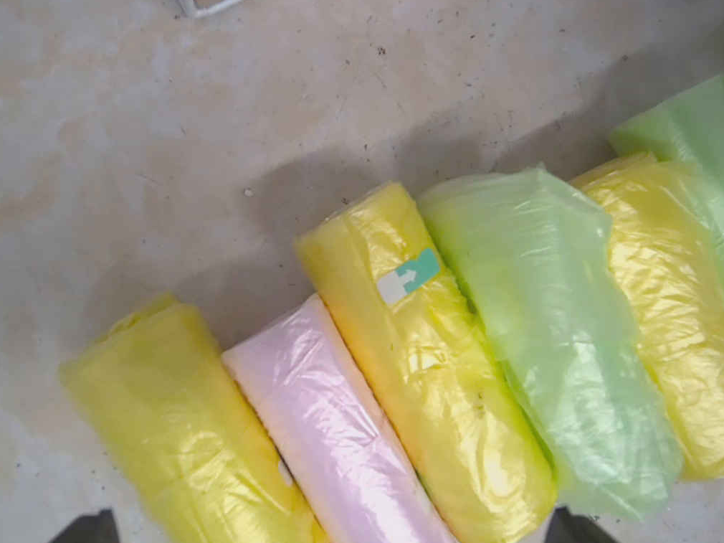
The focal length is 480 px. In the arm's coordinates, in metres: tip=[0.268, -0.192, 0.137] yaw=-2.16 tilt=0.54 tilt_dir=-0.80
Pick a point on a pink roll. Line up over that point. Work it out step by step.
Pink roll: at (298, 376)
Spot straight below the gripper: (290, 418)
Gap right in the image ~ 0.004 m
Gap up in the image ~ 0.014 m
Image right, in the arm's axes = (cos(yaw), sin(yaw)) = (cos(-2.16), sin(-2.16)) = (-0.556, -0.831)
Image up, in the arm's axes = (-sin(yaw), cos(yaw)) = (0.831, -0.556)
Move = gap right * image right + gap up * image up = 0.004 * (-0.556, -0.831) + 0.014 * (0.831, -0.556) = (0.009, -0.011) m
Target = tip + move = (0.268, -0.192) + (0.009, -0.011) = (0.277, -0.203) m
Distance to move = sqrt(0.009**2 + (-0.011)**2) = 0.014 m
Lined up before moving (within 0.02 m)? 0.014 < 0.02, so yes
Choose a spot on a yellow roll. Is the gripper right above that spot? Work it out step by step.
Yellow roll: at (150, 385)
Spot straight below the gripper: (290, 418)
Gap right in the image ~ -0.049 m
Gap up in the image ~ 0.013 m
Image right, in the arm's axes = (cos(yaw), sin(yaw)) = (cos(-2.16), sin(-2.16)) = (-0.556, -0.831)
Image up, in the arm's axes = (-sin(yaw), cos(yaw)) = (0.831, -0.556)
Move = gap right * image right + gap up * image up = -0.049 * (-0.556, -0.831) + 0.013 * (0.831, -0.556) = (0.038, 0.033) m
Target = tip + move = (0.268, -0.192) + (0.038, 0.033) = (0.306, -0.159) m
Distance to move = sqrt(0.038**2 + 0.033**2) = 0.050 m
Lined up (within 0.02 m)? 0.050 >= 0.02, so no
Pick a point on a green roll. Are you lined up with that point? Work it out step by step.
Green roll: at (695, 128)
Spot straight below the gripper: (290, 418)
Gap right in the image ~ 0.168 m
Gap up in the image ~ 0.106 m
Image right, in the arm's axes = (cos(yaw), sin(yaw)) = (cos(-2.16), sin(-2.16)) = (-0.556, -0.831)
Image up, in the arm's axes = (-sin(yaw), cos(yaw)) = (0.831, -0.556)
Move = gap right * image right + gap up * image up = 0.168 * (-0.556, -0.831) + 0.106 * (0.831, -0.556) = (-0.005, -0.199) m
Target = tip + move = (0.268, -0.192) + (-0.005, -0.199) = (0.263, -0.391) m
Distance to move = sqrt((-0.005)**2 + (-0.199)**2) = 0.199 m
Lined up (within 0.02 m)? 0.199 >= 0.02, so no
